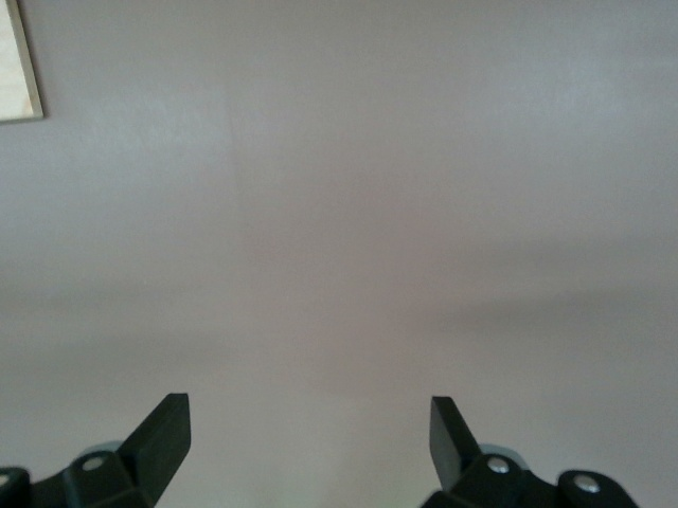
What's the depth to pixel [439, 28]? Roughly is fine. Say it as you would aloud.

Forty-seven centimetres.

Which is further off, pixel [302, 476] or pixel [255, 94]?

Pixel [302, 476].

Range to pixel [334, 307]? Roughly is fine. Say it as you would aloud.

Fifty-five centimetres.

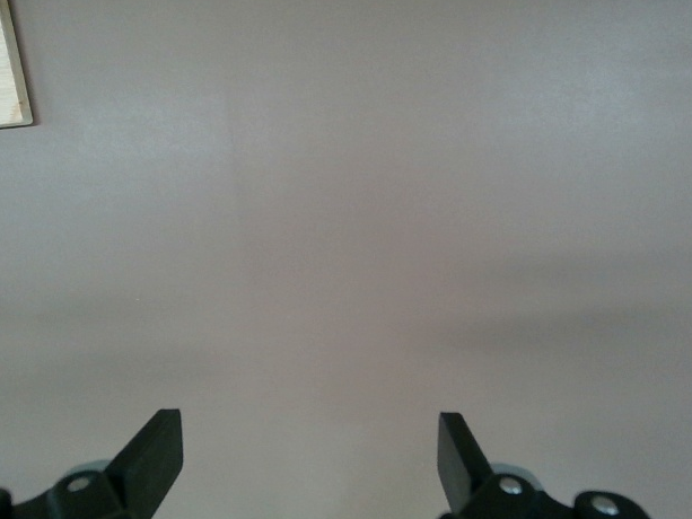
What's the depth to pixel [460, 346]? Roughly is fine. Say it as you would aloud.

Fifty-five centimetres.

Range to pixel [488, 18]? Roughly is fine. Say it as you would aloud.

Forty-seven centimetres.

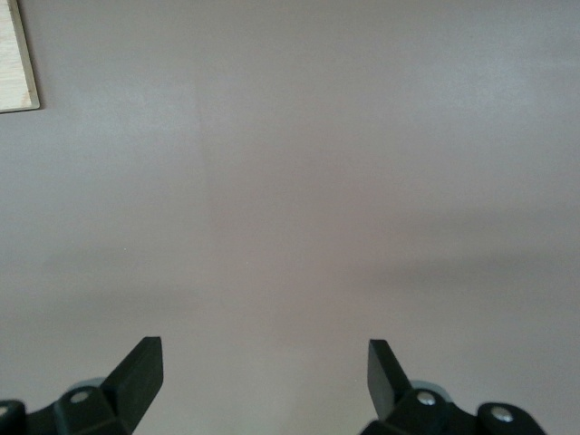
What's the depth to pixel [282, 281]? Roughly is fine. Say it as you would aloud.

Fifty-five centimetres.

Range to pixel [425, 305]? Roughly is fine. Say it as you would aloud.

Fifty-five centimetres.

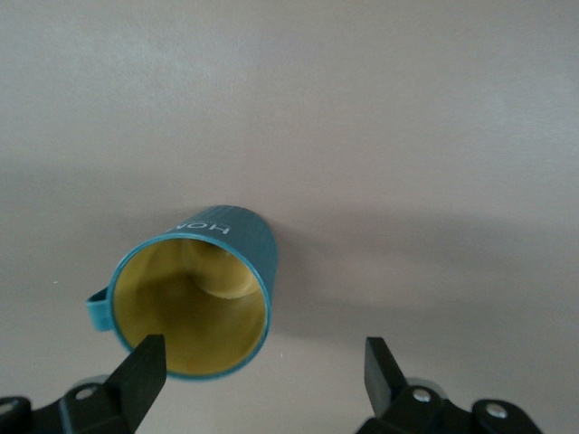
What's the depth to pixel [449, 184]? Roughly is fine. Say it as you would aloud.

Twenty-five centimetres.

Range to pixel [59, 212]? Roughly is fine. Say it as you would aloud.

Twenty-seven centimetres.

